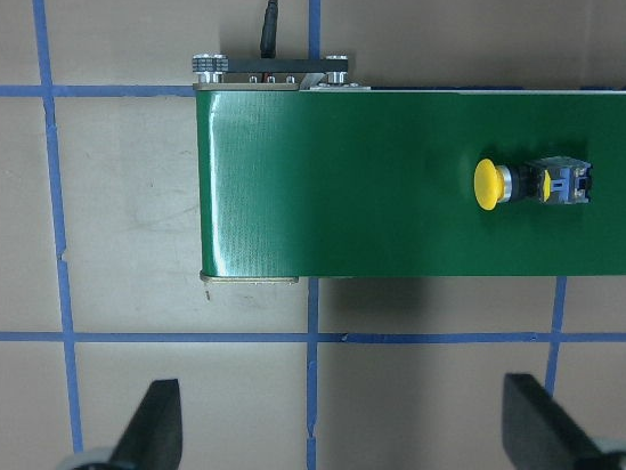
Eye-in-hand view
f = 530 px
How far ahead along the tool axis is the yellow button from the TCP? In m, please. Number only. 0.239
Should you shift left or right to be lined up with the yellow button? right
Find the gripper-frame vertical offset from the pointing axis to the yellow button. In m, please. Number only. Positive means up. 0.041
